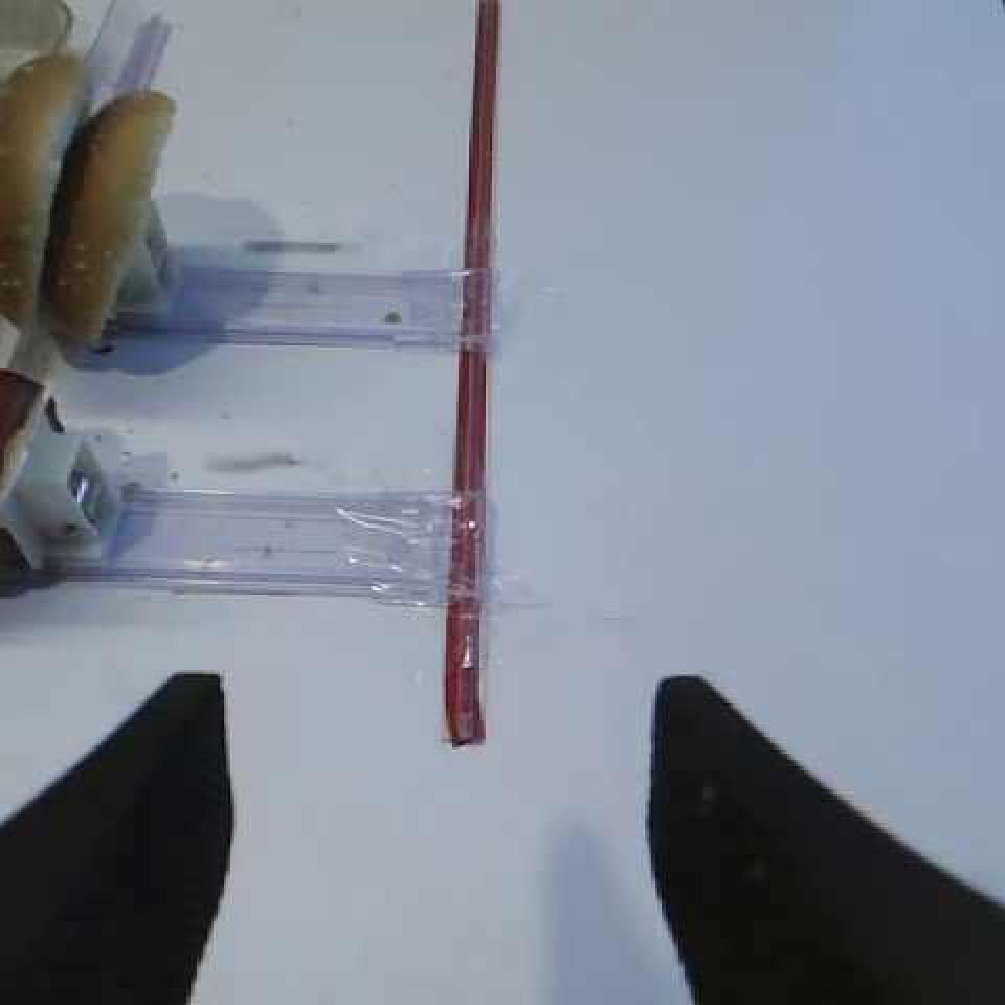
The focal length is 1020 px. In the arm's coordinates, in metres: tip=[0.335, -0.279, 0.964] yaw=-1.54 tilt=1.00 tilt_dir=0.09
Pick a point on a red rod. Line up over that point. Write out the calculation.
Red rod: at (465, 639)
Spot straight below the gripper: (493, 996)
Gap right in the image ~ -0.006 m
Gap up in the image ~ 0.099 m
Image right, in the arm's axes = (cos(yaw), sin(yaw)) = (cos(-1.54), sin(-1.54)) = (0.031, -1.000)
Image up, in the arm's axes = (-sin(yaw), cos(yaw)) = (1.000, 0.031)
Move = gap right * image right + gap up * image up = -0.006 * (0.031, -1.000) + 0.099 * (1.000, 0.031) = (0.099, 0.009) m
New position = tip + move = (0.335, -0.279) + (0.099, 0.009) = (0.434, -0.270) m
Distance to move = sqrt(0.099**2 + 0.009**2) = 0.099 m
Lined up already (within 0.02 m)? 0.099 >= 0.02, so no
